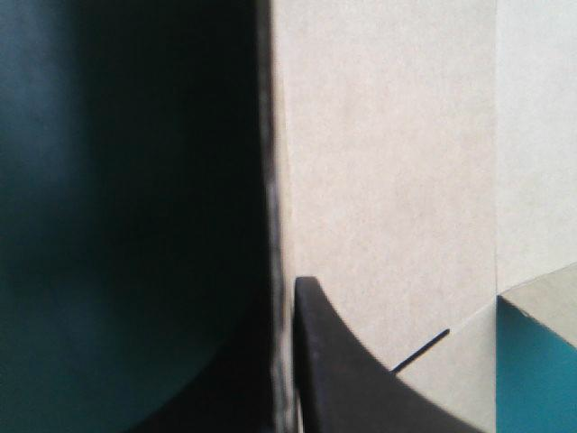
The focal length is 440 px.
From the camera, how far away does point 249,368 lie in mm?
76

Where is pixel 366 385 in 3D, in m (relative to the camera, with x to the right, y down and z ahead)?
(0.013, 0.030, 0.070)

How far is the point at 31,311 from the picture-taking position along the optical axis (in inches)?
6.37

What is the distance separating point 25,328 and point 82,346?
0.070ft

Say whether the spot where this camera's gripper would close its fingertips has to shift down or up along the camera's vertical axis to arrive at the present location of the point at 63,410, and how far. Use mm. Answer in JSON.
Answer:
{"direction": "down", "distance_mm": 51}

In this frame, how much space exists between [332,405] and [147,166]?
131mm

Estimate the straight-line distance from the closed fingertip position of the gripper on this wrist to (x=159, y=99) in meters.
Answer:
0.099

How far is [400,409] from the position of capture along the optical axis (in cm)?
6.2

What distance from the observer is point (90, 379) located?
0.173m

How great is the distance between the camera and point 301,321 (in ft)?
0.306

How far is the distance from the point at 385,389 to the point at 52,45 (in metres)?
0.150

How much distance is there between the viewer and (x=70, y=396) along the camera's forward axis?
0.171 m

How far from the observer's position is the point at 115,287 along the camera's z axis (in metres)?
0.173

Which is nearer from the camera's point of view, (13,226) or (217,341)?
(13,226)

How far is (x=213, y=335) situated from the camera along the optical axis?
196 millimetres

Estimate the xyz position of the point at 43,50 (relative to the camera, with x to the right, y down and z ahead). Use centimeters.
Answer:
(-8.1, -4.9, 15.2)

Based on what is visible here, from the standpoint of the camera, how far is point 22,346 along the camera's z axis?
162mm

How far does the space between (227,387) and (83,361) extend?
12.6cm

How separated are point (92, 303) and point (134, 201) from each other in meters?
0.042

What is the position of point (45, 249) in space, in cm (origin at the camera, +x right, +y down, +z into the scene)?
(-8.5, 2.0, 16.0)

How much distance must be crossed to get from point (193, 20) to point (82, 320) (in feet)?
0.403

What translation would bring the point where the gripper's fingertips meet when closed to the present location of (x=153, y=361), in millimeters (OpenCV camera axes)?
(-55, 37, 64)

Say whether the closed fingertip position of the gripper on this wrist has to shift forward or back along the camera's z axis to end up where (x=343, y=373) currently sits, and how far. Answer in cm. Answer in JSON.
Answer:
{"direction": "back", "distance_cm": 4.6}

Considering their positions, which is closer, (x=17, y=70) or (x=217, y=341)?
(x=17, y=70)
